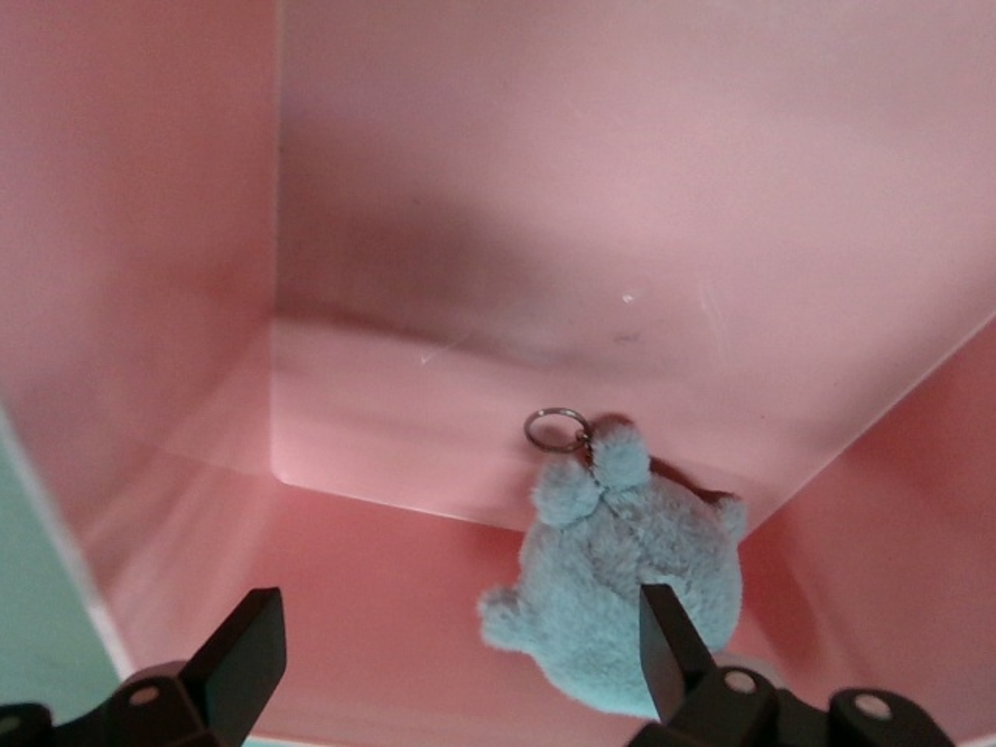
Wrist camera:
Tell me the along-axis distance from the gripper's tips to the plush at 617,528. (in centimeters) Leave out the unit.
5.2
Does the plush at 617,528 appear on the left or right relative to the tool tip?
right
